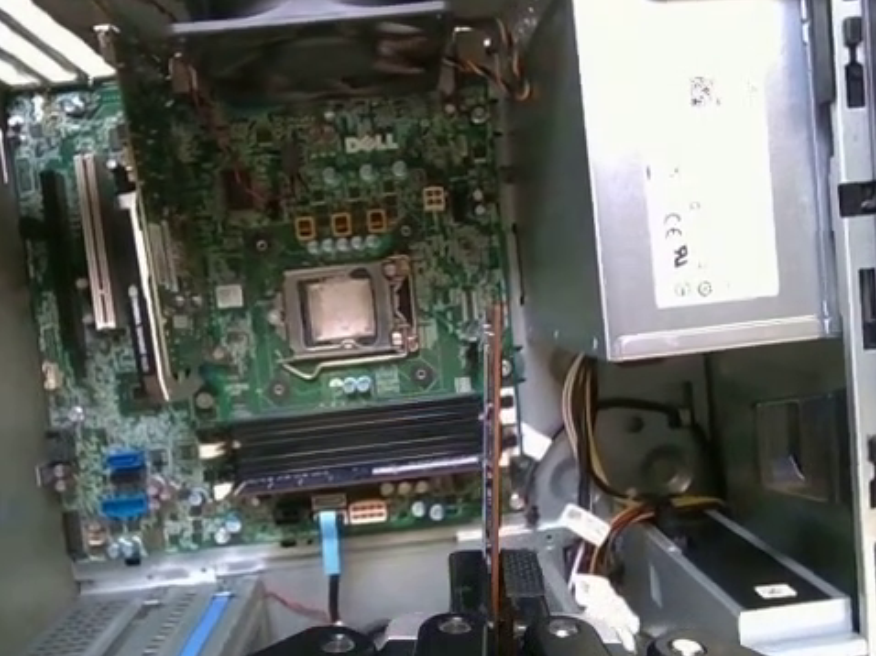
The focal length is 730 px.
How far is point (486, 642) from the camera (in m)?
0.110
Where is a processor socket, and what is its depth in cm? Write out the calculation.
Pixel: (352, 310)
Edges: (287, 317), (413, 304)
Size in pixels = √((413 - 287)² + (317 - 304)²) = 127 px
True size ≈ 6.5 cm
Depth = focal length · true size / size in pixels = 730 · 6.5 / 127 = 37.4 cm
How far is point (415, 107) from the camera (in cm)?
37.2
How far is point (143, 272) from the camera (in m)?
0.303
